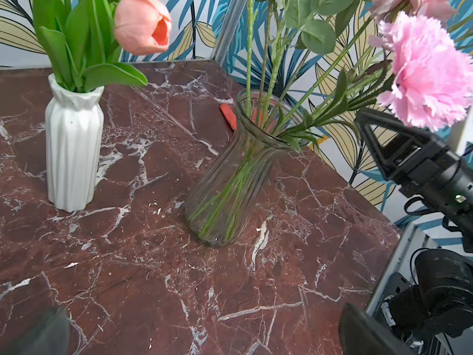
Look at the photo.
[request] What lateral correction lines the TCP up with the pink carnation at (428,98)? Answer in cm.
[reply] Estimate: 12.9 cm to the right.
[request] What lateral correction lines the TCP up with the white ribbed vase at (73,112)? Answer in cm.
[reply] Estimate: 13.6 cm to the left.
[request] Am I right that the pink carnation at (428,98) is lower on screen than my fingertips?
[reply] No.
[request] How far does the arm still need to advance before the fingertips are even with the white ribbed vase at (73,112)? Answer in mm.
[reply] About 218 mm.
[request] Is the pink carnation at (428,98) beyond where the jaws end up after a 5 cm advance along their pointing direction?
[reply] yes
